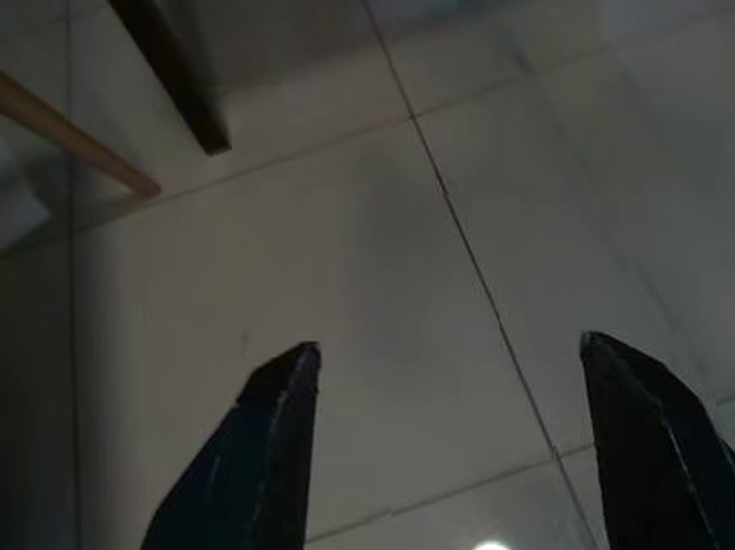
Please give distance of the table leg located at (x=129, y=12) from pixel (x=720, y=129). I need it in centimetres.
Close to 76.7 centimetres.
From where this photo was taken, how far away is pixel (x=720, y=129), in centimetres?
Around 89.4 centimetres.
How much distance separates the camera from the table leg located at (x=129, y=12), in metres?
0.846 metres from the camera.
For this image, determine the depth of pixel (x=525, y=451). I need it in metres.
0.751 metres or so.
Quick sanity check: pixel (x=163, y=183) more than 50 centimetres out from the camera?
Yes.
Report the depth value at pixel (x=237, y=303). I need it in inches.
That's 36.0 inches.
